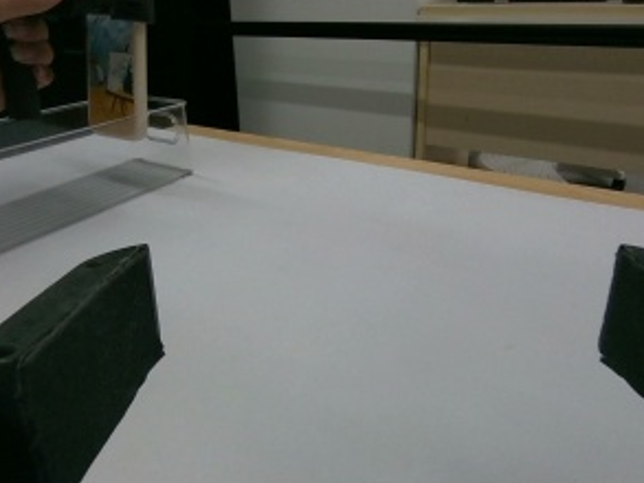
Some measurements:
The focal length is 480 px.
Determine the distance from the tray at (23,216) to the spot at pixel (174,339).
20.0 centimetres

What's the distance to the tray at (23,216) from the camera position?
37.3 centimetres

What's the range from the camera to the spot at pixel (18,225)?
37.2 centimetres

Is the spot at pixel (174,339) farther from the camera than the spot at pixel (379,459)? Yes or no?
yes

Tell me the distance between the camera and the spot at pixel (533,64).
131.6 centimetres

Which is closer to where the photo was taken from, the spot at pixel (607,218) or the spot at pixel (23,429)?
the spot at pixel (23,429)

